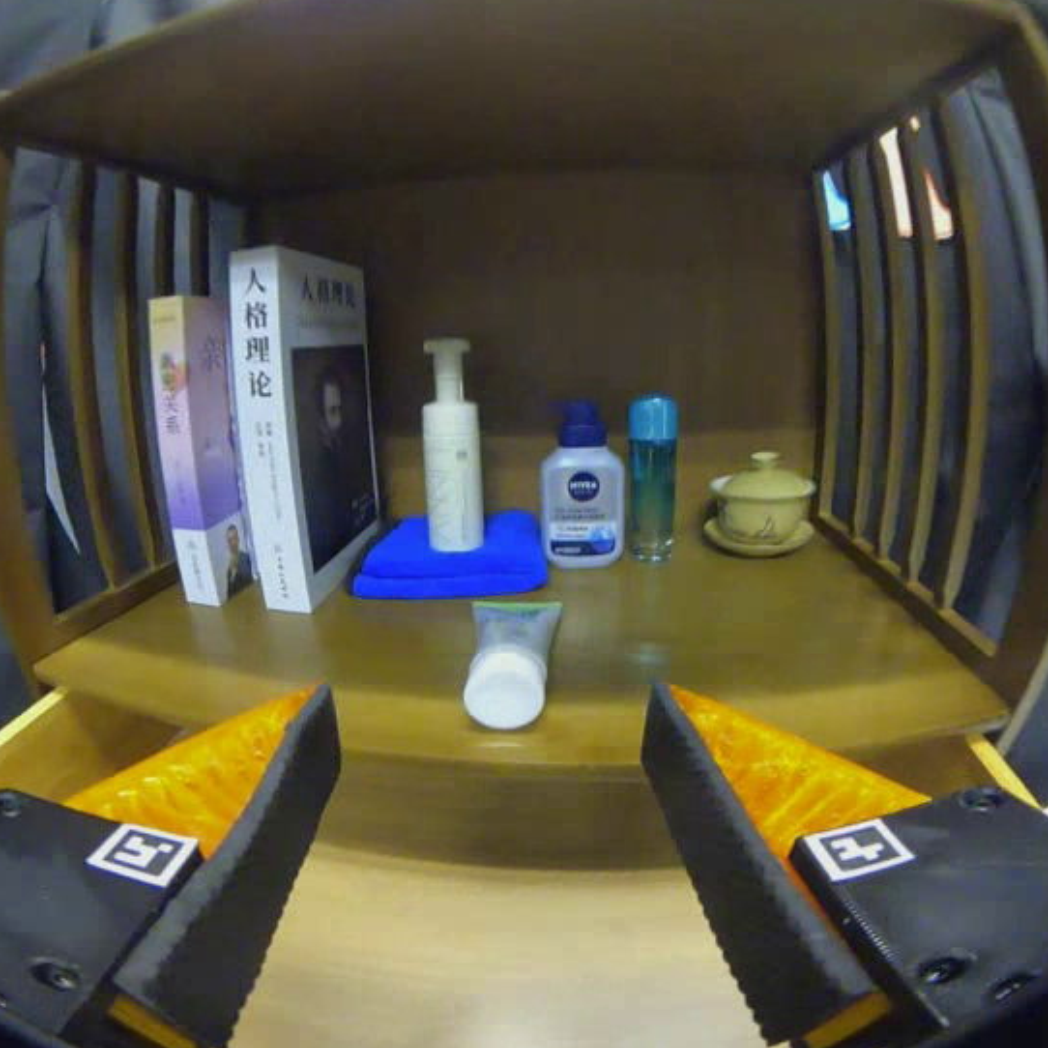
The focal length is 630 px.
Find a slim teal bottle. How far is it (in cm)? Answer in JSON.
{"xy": [652, 408], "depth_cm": 44.5}
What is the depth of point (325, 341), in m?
0.429
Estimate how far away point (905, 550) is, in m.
0.352
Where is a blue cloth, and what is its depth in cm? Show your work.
Position in the image: (412, 573)
Opposite edges: (364, 562), (542, 551)
Size in the image = sqrt((542 - 364)^2 + (562 - 551)^2) = 178 px
True size ≈ 12.3 cm
Distance from the camera = focal length * true size / size in the image = 630 * 12.3 / 178 = 43.5 cm
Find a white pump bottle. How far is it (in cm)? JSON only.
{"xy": [455, 453], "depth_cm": 46.2}
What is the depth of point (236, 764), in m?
0.102
